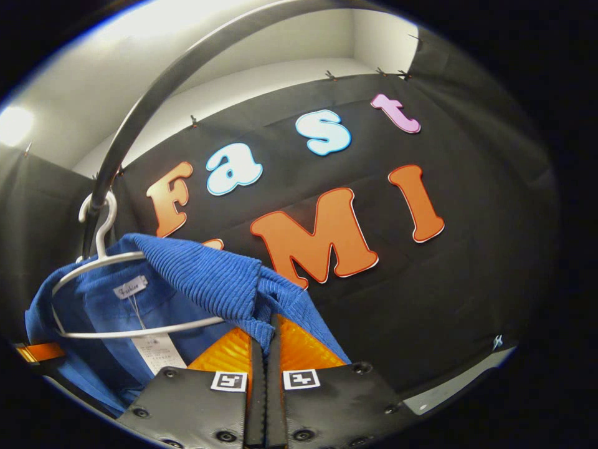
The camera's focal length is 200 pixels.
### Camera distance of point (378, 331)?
approx. 614 mm

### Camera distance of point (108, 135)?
approx. 1433 mm

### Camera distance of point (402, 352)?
approx. 595 mm

